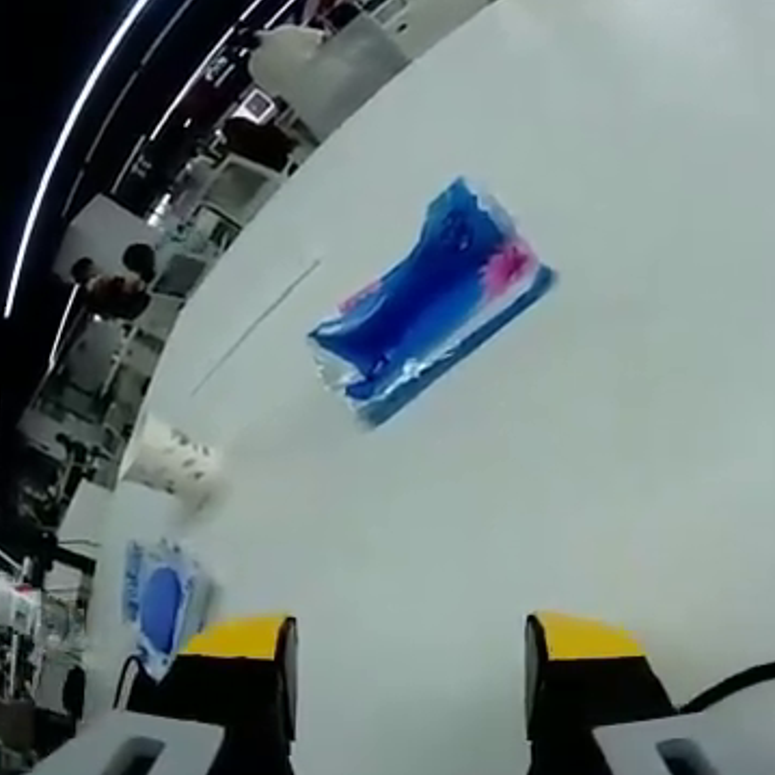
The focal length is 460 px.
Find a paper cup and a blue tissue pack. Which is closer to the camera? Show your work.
Paper cup: pixel (165, 460), depth ~ 35.1 cm
Blue tissue pack: pixel (471, 275), depth ~ 23.4 cm
Depths: 23.4 < 35.1
Closer: blue tissue pack
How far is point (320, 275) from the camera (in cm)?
43.2
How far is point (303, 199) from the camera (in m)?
0.686
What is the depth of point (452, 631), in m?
0.156
